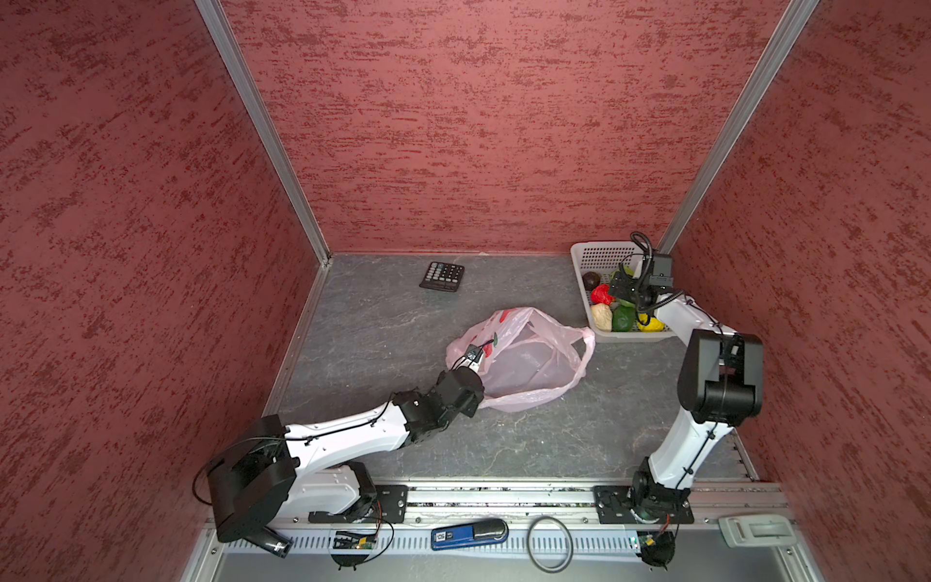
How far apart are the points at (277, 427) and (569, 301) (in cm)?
88.7
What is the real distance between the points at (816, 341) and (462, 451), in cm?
77.3
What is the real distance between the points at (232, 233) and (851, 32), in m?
1.309
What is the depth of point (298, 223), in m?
1.122
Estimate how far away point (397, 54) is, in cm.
78.7
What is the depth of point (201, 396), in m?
0.715
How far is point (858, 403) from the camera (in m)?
0.622
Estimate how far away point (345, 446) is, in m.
0.487
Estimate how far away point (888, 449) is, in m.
0.577
